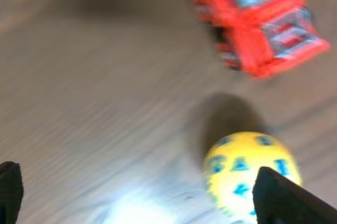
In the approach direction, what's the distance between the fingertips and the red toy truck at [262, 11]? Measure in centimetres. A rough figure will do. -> 12cm
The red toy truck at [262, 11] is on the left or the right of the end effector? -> right
